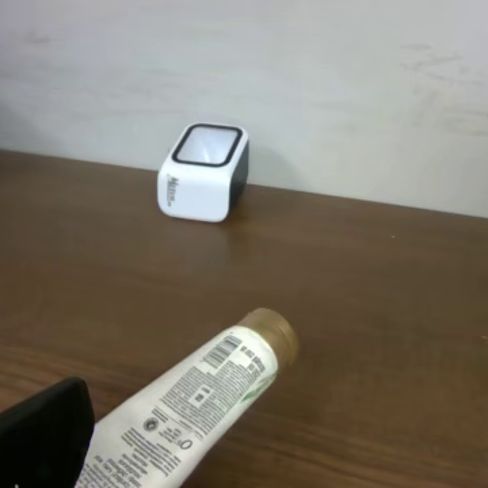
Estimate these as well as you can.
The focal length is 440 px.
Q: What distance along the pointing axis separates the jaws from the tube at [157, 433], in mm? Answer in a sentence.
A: For the fingertips to be even with the tube at [157, 433], the arm must advance 102 millimeters.
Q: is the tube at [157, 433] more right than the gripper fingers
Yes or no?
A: no
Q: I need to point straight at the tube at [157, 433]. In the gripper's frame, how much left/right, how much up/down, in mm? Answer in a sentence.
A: Aligning the claw with the tube at [157, 433] in the end effector's frame takes 83 millimeters to the left and 123 millimeters down.
